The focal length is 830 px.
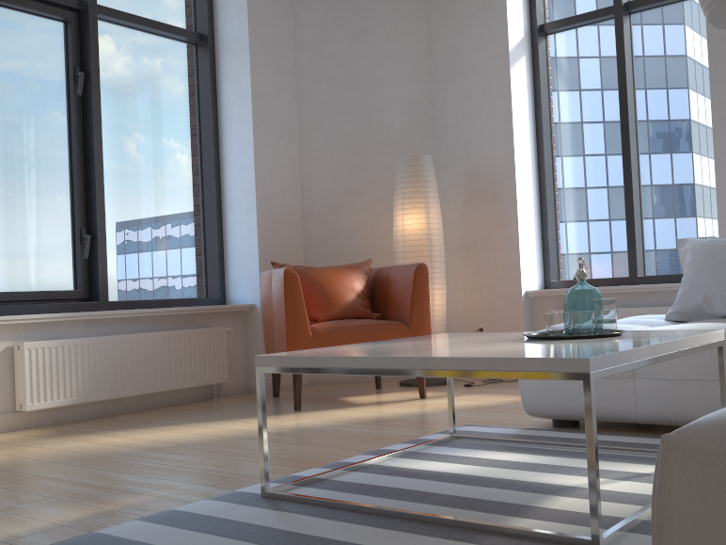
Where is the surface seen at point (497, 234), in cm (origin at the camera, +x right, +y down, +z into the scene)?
(94, -26, 578)

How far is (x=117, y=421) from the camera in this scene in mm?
4551

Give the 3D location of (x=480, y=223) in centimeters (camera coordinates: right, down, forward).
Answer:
(83, -34, 587)

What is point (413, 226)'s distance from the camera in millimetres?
5543

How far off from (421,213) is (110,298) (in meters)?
2.07

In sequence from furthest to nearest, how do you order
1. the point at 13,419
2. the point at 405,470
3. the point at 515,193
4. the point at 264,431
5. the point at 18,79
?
the point at 515,193 > the point at 18,79 > the point at 13,419 > the point at 405,470 > the point at 264,431

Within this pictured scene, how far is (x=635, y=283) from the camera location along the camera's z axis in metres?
5.52

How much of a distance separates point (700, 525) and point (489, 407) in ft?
10.9

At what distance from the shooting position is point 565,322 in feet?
8.67

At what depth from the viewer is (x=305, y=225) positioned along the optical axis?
598 cm

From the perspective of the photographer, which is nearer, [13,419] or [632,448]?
[632,448]

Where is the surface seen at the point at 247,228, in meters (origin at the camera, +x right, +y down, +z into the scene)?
(-0.78, -0.30, 5.68)

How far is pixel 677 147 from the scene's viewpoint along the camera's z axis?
17.9ft

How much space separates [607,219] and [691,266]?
1932 millimetres

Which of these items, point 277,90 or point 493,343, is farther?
point 277,90

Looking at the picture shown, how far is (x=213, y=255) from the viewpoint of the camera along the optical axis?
5.82 m

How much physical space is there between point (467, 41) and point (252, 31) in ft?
4.97

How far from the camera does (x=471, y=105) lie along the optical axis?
591 cm

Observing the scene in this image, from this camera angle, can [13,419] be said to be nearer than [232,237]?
Yes

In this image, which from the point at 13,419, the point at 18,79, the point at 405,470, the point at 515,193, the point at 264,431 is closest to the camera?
the point at 264,431

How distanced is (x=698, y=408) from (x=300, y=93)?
379 cm

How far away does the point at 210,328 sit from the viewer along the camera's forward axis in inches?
210

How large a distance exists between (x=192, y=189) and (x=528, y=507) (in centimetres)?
408
